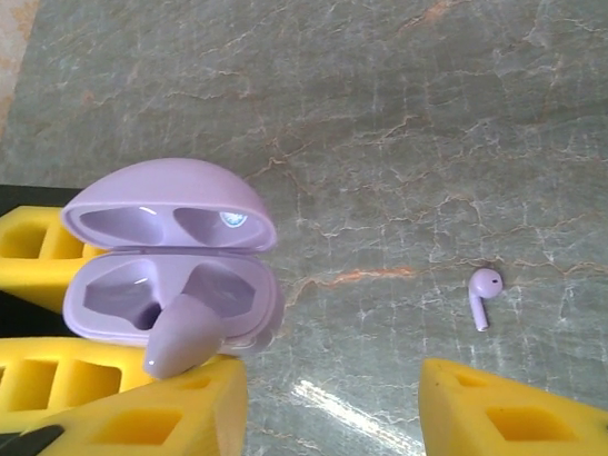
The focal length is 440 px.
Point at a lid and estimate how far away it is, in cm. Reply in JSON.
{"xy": [162, 201], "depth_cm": 8.9}
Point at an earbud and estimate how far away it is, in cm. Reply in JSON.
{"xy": [486, 281], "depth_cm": 22.8}
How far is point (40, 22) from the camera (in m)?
0.55
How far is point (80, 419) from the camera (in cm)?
6.5
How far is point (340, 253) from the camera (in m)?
0.28
